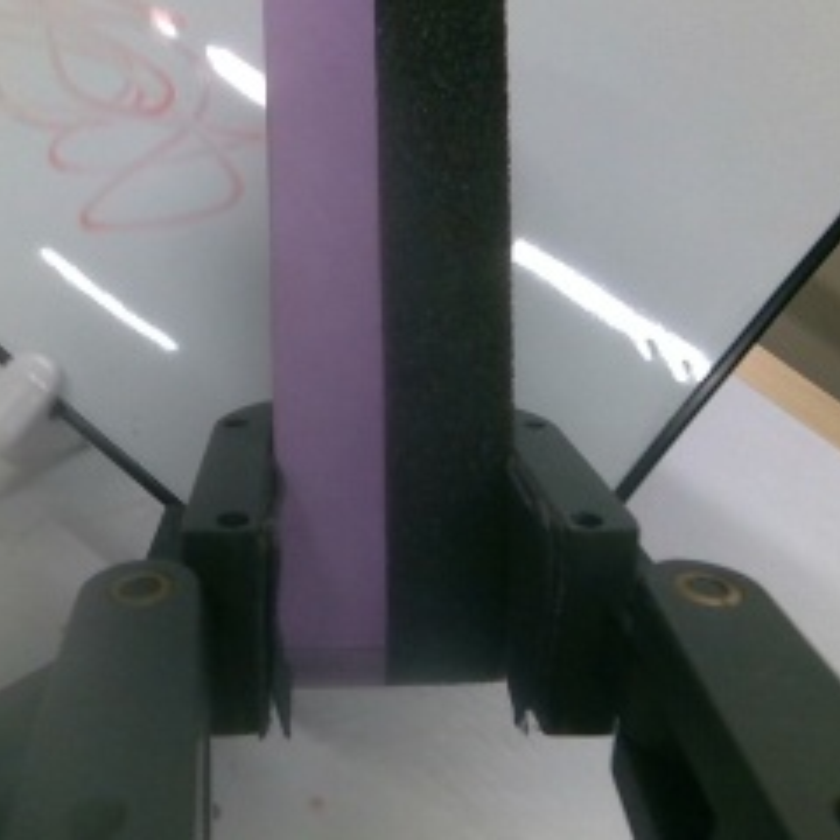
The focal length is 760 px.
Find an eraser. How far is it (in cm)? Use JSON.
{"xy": [386, 330], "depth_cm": 7.5}
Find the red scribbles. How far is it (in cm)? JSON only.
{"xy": [82, 120], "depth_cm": 16.3}
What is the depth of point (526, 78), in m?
0.148
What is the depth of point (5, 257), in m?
0.164
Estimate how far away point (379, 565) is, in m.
0.078
